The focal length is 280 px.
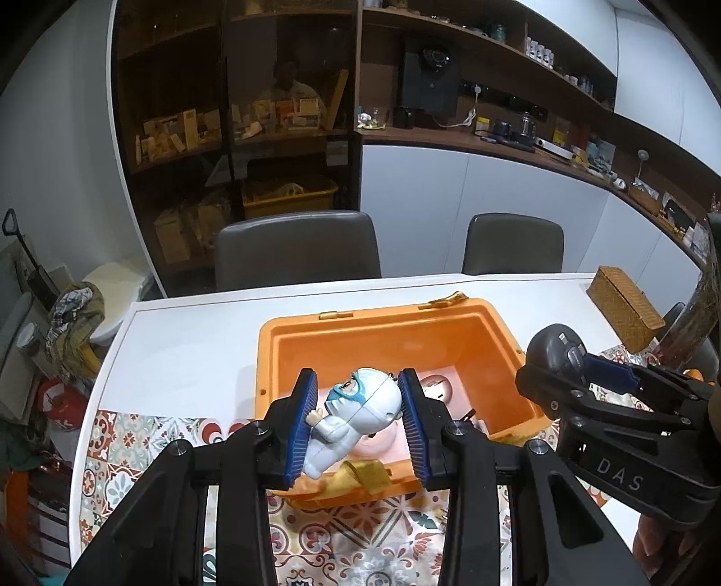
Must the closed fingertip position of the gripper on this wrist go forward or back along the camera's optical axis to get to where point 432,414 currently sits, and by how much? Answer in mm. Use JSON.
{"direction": "back", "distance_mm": 44}

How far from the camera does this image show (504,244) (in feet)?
2.071

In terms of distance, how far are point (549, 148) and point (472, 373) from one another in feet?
4.688

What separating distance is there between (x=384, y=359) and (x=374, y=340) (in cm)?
4.6

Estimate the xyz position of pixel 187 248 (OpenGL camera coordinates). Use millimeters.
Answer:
(-718, 247, -995)

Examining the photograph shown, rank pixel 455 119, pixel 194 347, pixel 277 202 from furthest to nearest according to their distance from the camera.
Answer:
pixel 455 119 > pixel 277 202 > pixel 194 347

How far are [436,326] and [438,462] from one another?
0.946 feet

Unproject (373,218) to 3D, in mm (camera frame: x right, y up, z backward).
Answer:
(57, 302, -920)

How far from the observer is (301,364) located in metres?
0.346

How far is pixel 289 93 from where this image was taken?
0.830 metres

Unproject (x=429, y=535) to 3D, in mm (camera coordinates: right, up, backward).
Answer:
(89, -282, -247)

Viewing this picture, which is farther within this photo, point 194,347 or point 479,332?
point 194,347

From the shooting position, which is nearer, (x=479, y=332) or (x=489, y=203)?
(x=479, y=332)

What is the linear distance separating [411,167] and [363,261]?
1.408ft

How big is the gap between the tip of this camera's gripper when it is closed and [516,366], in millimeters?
241

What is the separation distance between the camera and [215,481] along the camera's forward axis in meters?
0.062

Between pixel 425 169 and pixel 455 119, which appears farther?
pixel 455 119

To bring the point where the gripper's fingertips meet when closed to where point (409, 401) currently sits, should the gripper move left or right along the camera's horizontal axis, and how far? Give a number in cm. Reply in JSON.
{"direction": "right", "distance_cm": 1.9}

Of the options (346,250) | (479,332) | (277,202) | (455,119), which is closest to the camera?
(479,332)

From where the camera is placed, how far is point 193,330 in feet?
1.569

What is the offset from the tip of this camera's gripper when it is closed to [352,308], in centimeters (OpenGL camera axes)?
(-0.9, 3.2, -41.0)

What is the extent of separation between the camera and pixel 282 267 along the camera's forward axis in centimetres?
60.9

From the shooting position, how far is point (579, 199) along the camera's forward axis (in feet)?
3.424

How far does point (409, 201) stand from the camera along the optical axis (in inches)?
35.75

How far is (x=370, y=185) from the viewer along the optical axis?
0.835 m

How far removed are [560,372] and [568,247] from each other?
1.659m

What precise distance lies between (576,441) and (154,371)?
564mm
